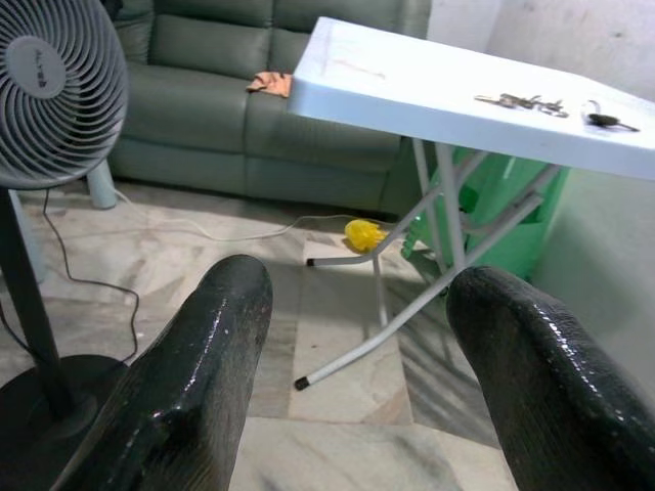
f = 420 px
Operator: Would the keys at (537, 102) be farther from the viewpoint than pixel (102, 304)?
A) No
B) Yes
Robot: A
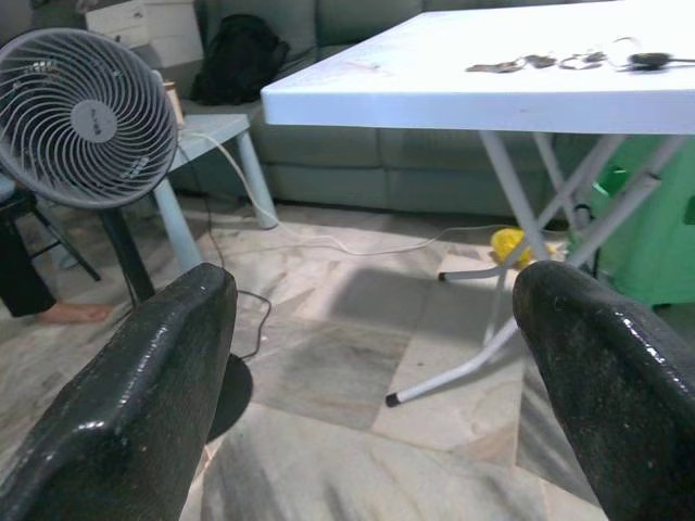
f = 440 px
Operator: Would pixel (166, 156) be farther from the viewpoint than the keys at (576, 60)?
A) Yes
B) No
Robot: A
